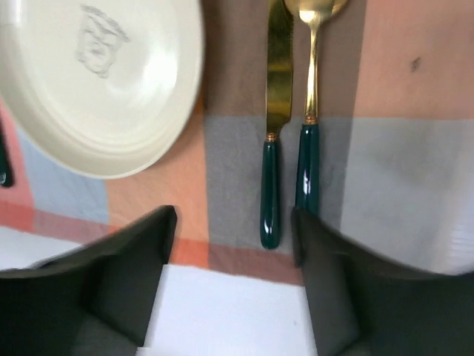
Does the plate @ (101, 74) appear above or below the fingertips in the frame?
Above.
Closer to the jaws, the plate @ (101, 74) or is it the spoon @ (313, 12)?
The spoon.
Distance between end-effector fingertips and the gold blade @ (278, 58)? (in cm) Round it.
10 centimetres.
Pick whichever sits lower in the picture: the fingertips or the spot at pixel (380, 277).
The spot at pixel (380, 277).
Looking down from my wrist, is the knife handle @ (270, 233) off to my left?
Nope.
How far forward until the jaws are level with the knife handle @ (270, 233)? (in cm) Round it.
2 centimetres.
